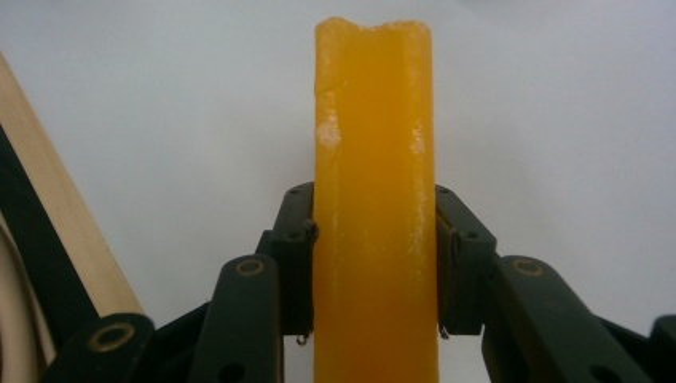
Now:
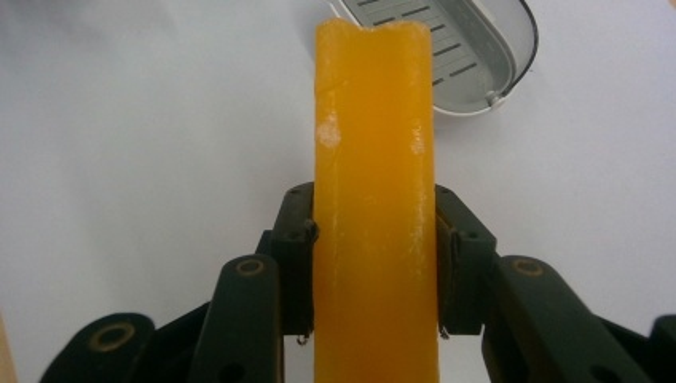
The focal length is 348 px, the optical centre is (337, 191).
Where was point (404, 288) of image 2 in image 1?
moved
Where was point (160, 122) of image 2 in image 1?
[221, 20]
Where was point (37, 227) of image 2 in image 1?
[122, 148]
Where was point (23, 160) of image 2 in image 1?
[92, 86]
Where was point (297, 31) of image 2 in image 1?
out of view
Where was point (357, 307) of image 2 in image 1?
moved
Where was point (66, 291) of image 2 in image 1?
[167, 204]
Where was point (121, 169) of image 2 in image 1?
[194, 74]
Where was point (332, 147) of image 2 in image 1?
moved
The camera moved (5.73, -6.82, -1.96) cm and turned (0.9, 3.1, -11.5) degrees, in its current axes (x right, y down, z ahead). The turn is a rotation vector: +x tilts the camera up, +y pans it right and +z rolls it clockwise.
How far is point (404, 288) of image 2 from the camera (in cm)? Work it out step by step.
Match in image 1: it moved, so can't triangulate
Depth: about 8.0 cm
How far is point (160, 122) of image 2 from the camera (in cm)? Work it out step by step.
Match in image 1: (221, 20)
Lens distortion: small
Corrected for the turn = (221, 20) rotated by (-0.9, -3.1, 11.5) degrees = (237, 2)
Parallax in y = 2 - 122 = -120 px
Pixels from centre = 2 - 191 = -189 px
Depth = (focal length * move down - pixels from centre * move ahead) / parallax = (348 * (-6.82) - (-189) * (-1.96)) / (-120) = (-2373.36 - 370.44) / (-120) = -2743.8 / (-120) = 22.9 cm
